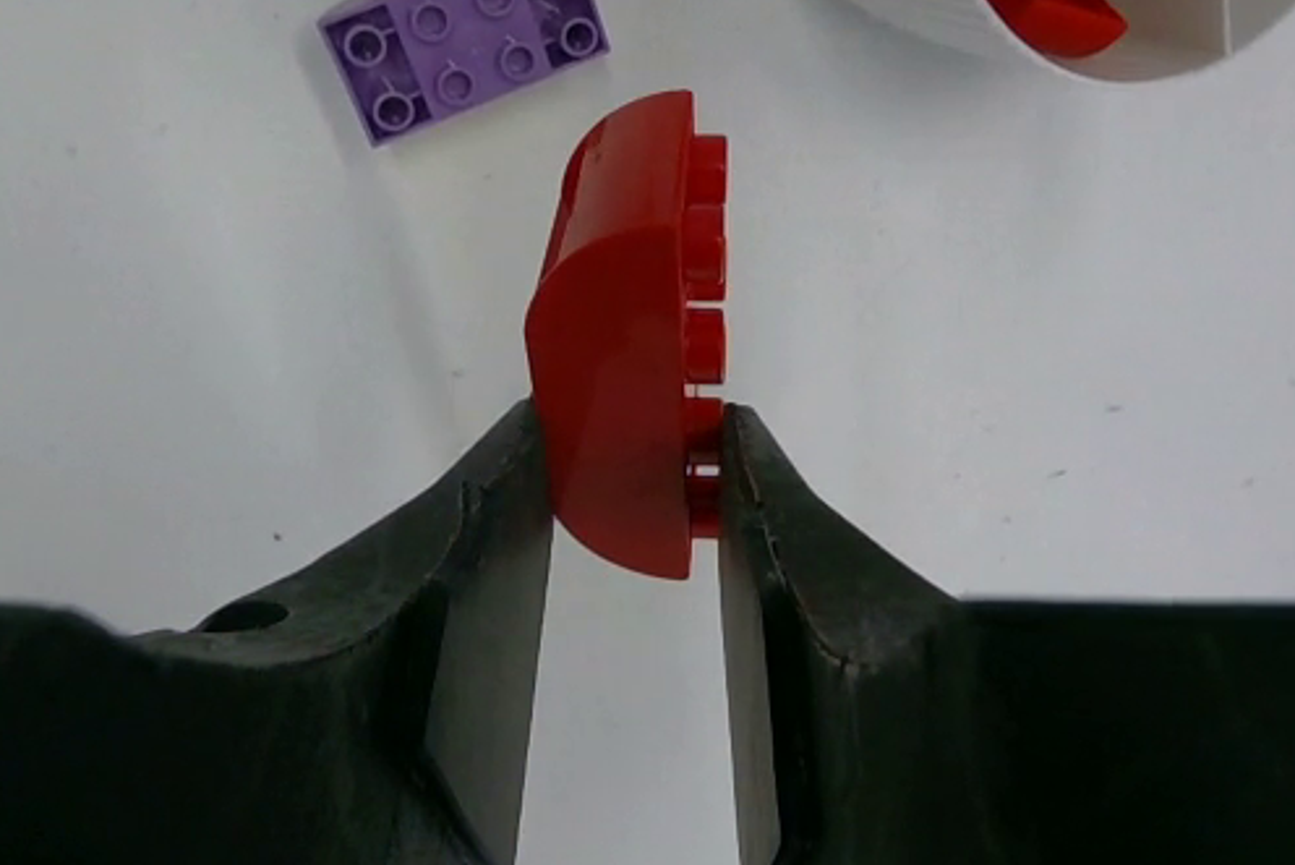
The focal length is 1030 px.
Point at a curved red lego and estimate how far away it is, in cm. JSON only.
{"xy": [625, 327], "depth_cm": 12.2}
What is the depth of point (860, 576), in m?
0.08
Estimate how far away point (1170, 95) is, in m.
0.38
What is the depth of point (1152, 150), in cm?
38.4
